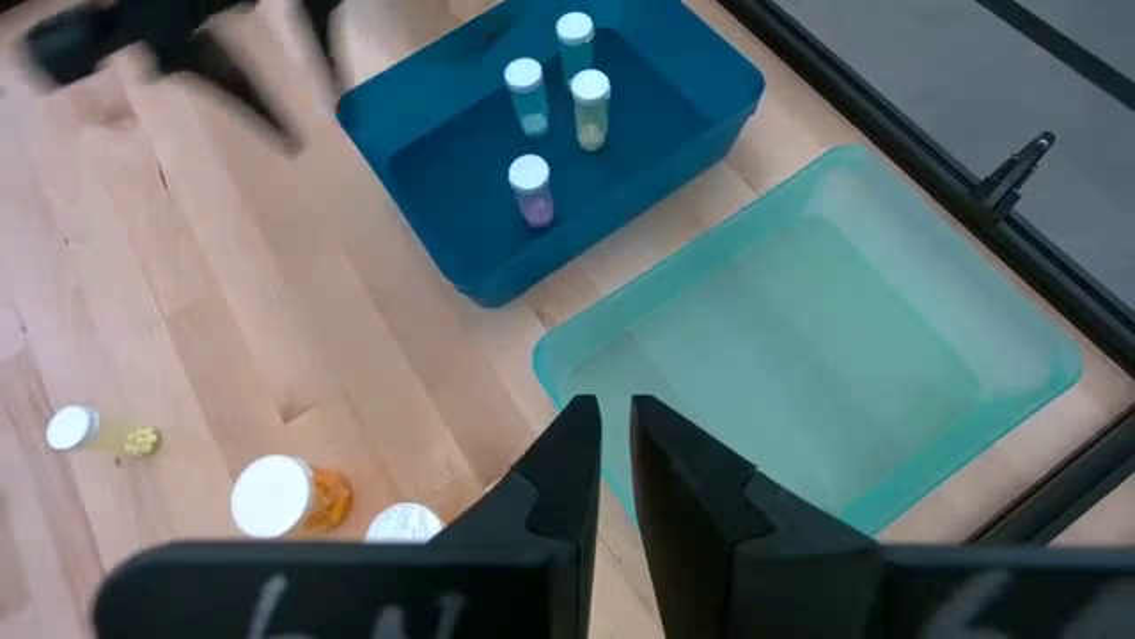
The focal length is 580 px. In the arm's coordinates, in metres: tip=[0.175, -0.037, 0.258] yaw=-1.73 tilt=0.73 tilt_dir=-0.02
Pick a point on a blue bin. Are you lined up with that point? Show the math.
Blue bin: at (428, 121)
Going straight down, the gripper lands at: (636, 502)
Gap right in the image ≈ -0.155 m
Gap up in the image ≈ 0.292 m
Image right, in the arm's axes = (cos(yaw), sin(yaw)) = (cos(-1.73), sin(-1.73)) = (-0.159, -0.987)
Image up, in the arm's axes = (-sin(yaw), cos(yaw)) = (0.987, -0.159)
Move = gap right * image right + gap up * image up = -0.155 * (-0.159, -0.987) + 0.292 * (0.987, -0.159) = (0.313, 0.107) m
Target = tip + move = (0.175, -0.037) + (0.313, 0.107) = (0.488, 0.070) m
Length of the move = sqrt(0.313^2 + 0.107^2) = 0.331 m
Lined up (within 0.02 m)? 0.331 >= 0.02, so no
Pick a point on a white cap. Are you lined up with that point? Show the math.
White cap: at (273, 489)
Going straight down, the gripper lands at: (636, 502)
Gap right in the image ≈ -0.195 m
Gap up in the image ≈ 0.002 m
Image right, in the arm's axes = (cos(yaw), sin(yaw)) = (cos(-1.73), sin(-1.73)) = (-0.159, -0.987)
Image up, in the arm's axes = (-sin(yaw), cos(yaw)) = (0.987, -0.159)
Move = gap right * image right + gap up * image up = -0.195 * (-0.159, -0.987) + 0.002 * (0.987, -0.159) = (0.033, 0.192) m
Target = tip + move = (0.175, -0.037) + (0.033, 0.192) = (0.208, 0.155) m
Length of the move = sqrt(0.033^2 + 0.192^2) = 0.195 m
Lined up (within 0.02 m)? 0.195 >= 0.02, so no
